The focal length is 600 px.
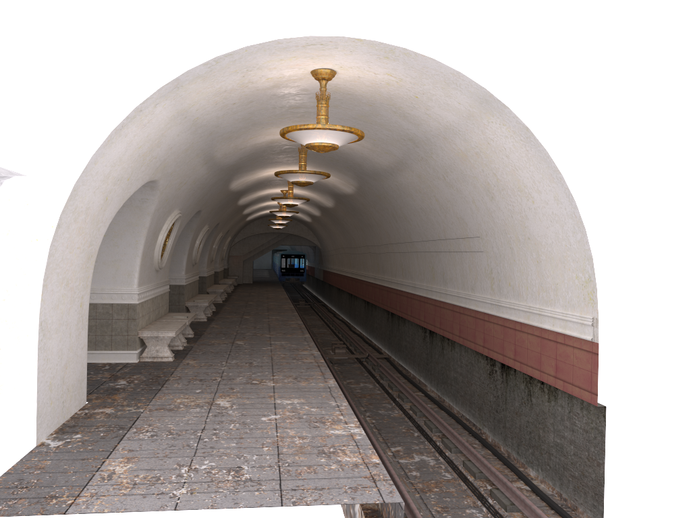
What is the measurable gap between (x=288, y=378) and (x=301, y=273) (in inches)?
1515

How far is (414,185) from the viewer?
1107cm

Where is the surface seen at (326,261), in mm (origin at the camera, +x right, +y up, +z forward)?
(-1037, -132, 33453)

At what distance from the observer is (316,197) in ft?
67.3

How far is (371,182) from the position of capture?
13.4 m

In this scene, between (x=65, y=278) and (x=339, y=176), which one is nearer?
(x=65, y=278)

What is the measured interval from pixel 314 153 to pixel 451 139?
205 inches

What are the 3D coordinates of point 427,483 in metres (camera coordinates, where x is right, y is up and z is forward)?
(1.08, -2.96, 7.89)

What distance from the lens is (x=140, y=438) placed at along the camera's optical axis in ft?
19.3

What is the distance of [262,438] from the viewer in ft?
19.6

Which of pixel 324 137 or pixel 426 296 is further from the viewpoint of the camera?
pixel 426 296

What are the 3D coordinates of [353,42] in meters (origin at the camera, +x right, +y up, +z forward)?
(0.08, 2.20, 6.07)

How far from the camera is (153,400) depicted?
290 inches

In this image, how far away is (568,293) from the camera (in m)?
6.93

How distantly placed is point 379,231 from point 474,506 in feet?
33.6

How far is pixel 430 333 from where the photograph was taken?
1307cm

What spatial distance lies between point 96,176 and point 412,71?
3519mm

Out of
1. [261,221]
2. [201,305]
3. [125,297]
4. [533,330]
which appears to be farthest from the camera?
[261,221]

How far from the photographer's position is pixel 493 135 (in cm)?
697

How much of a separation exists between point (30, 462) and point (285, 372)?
450cm

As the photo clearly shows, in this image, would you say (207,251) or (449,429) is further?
(207,251)

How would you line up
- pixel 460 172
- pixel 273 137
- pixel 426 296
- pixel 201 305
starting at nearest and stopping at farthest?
pixel 460 172 → pixel 273 137 → pixel 426 296 → pixel 201 305

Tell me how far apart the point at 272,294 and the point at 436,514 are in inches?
817
